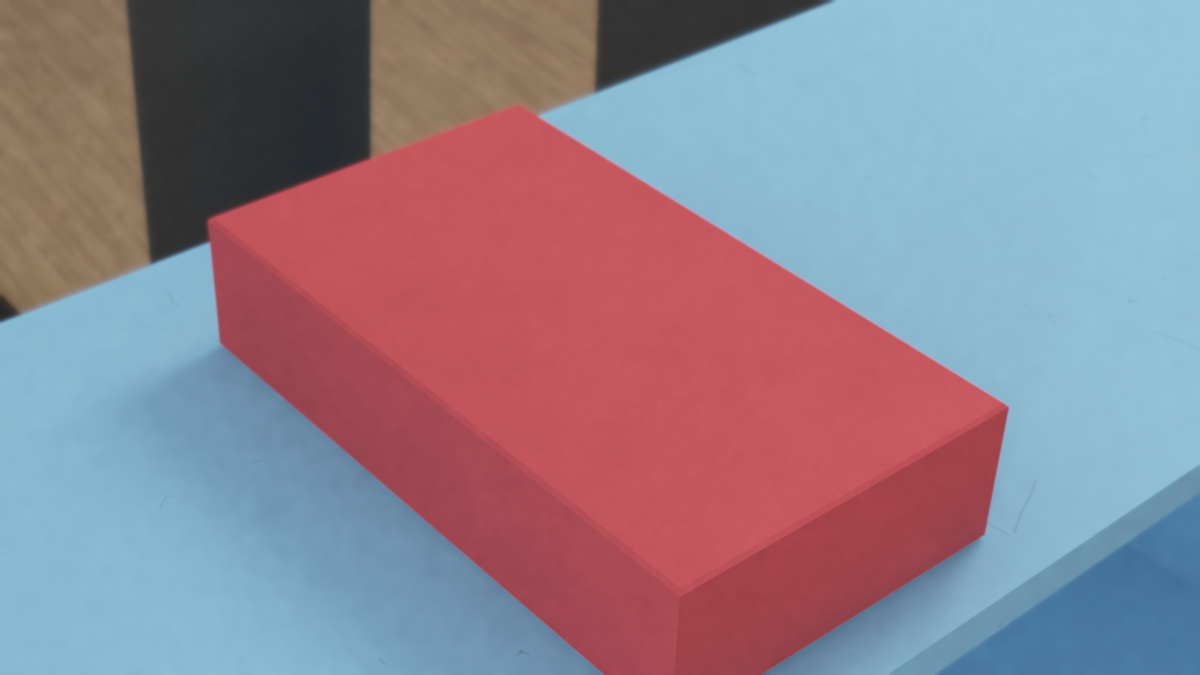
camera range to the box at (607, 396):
35.7cm.
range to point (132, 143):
270.5cm.
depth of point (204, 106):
66.4cm.
